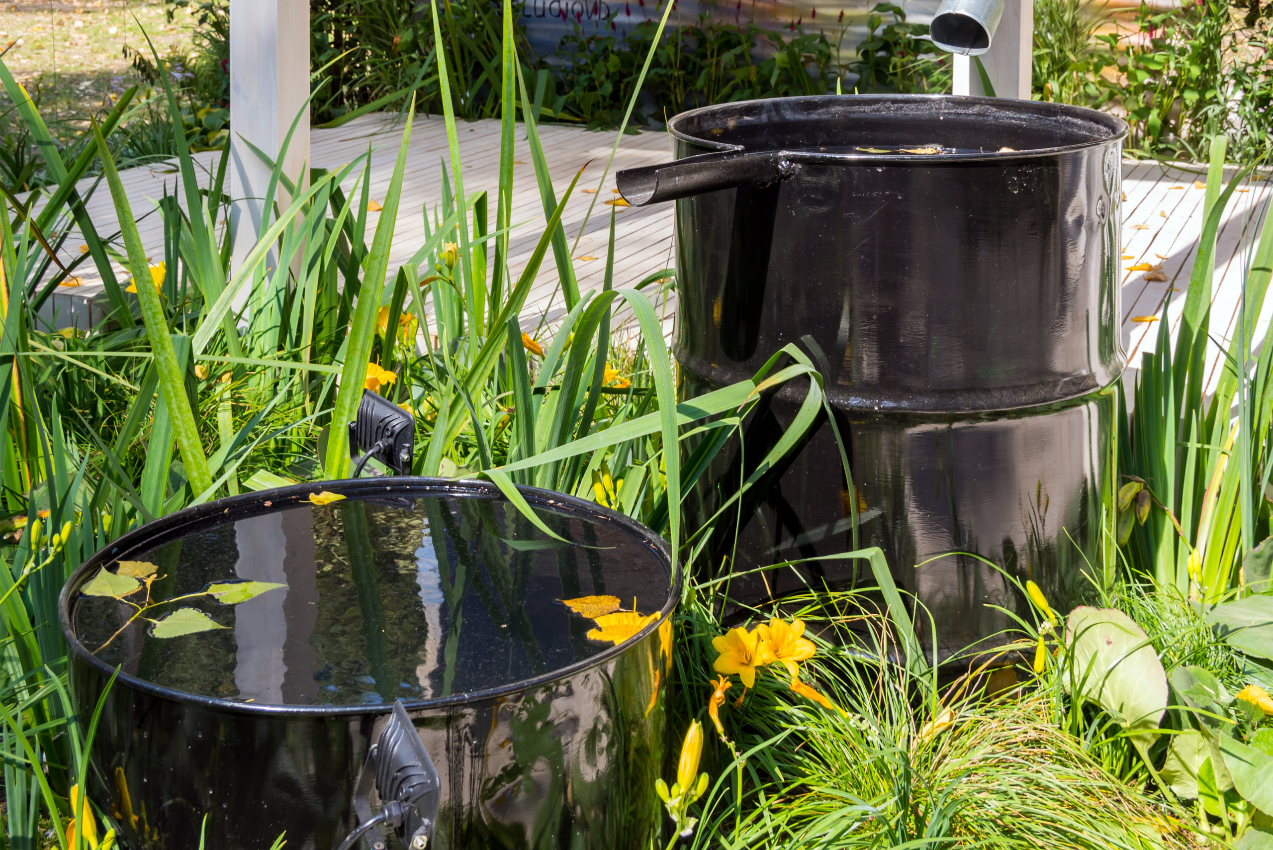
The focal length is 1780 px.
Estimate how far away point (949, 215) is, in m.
2.025
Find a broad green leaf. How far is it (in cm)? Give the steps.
Pixel: (1118, 669)
Edges: (1080, 606), (1156, 736)
Span in the image = √((1156 - 1080)² + (736 - 606)²) = 151 px
Physical span ≈ 17.5 cm
Depth = focal length · physical span / span in the image = 1780 · 17.5 / 151 = 206.3 cm
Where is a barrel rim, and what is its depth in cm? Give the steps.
Pixel: (363, 491)
Edges: (57, 603), (679, 568)
Span in the image = √((679 - 57)² + (603 - 568)²) = 623 px
Physical span ≈ 64.8 cm
Depth = focal length · physical span / span in the image = 1780 · 64.8 / 623 = 185.1 cm
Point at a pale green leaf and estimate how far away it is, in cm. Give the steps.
Pixel: (241, 591)
Edges: (209, 592), (287, 586)
Span in the image = √((287 - 209)² + (592 - 586)²) = 78 px
Physical span ≈ 7.6 cm
Depth = focal length · physical span / span in the image = 1780 · 7.6 / 78 = 173.4 cm
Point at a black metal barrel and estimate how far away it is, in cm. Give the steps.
Pixel: (908, 336)
Edges: (828, 99), (1007, 626)
Span in the image = √((1007 - 828)² + (626 - 99)²) = 557 px
Physical span ≈ 65.9 cm
Depth = focal length · physical span / span in the image = 1780 · 65.9 / 557 = 210.6 cm
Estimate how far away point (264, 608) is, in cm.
171.3
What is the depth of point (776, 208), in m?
2.082
